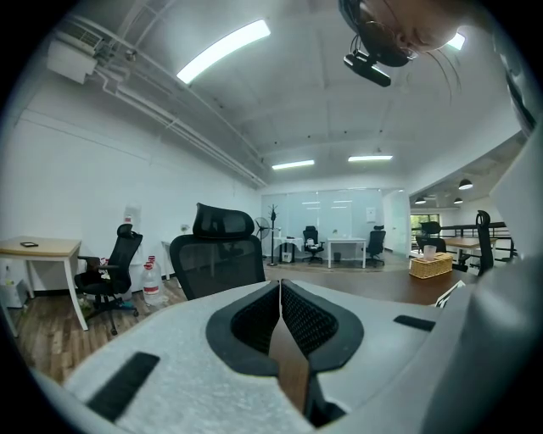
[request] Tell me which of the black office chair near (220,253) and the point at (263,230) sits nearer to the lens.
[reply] The black office chair near (220,253)
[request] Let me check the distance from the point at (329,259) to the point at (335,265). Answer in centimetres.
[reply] Roughly 26.3 centimetres
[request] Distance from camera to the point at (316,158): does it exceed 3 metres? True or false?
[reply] True
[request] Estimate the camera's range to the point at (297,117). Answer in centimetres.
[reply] Roughly 263.7 centimetres
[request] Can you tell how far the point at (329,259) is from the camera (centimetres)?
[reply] Roughly 311.2 centimetres
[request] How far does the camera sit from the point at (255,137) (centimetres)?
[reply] Roughly 342.4 centimetres
